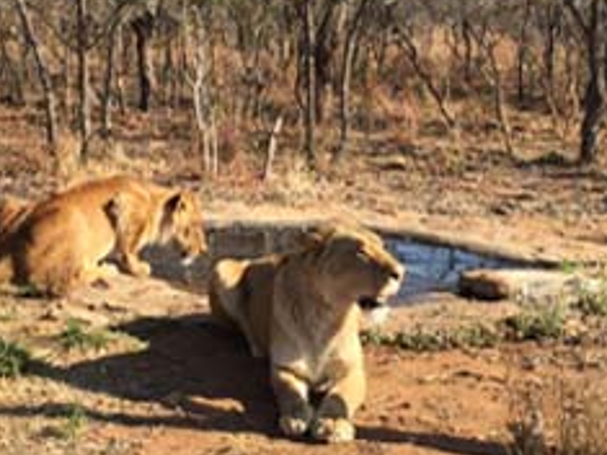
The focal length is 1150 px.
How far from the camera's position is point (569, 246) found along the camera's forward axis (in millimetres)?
11063

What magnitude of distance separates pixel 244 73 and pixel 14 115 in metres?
4.89

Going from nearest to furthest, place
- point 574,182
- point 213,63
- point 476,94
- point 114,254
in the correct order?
point 114,254, point 574,182, point 213,63, point 476,94

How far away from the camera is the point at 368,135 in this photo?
21467mm

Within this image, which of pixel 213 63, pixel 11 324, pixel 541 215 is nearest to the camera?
pixel 11 324

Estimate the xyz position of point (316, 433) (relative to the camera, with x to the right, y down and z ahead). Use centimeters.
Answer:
(6, 103, 599)

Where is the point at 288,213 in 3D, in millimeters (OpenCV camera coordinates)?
(-167, -161, 12293)

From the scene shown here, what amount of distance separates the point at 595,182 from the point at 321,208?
537 cm

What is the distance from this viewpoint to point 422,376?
7.09 meters

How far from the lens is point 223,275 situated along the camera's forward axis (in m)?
7.45

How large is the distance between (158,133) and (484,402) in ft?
51.4

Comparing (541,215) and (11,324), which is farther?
(541,215)

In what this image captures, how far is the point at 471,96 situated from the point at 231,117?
13456mm

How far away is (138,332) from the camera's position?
776 cm

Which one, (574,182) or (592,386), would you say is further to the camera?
(574,182)

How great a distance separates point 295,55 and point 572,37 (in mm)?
10104

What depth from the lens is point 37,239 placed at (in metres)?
8.56

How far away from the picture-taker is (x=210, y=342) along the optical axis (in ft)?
24.8

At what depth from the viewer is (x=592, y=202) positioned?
1445cm

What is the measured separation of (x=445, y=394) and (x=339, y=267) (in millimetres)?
1227

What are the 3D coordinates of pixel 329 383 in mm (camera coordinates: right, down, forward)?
(135, 821, 6263)

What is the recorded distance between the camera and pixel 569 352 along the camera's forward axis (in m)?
7.50
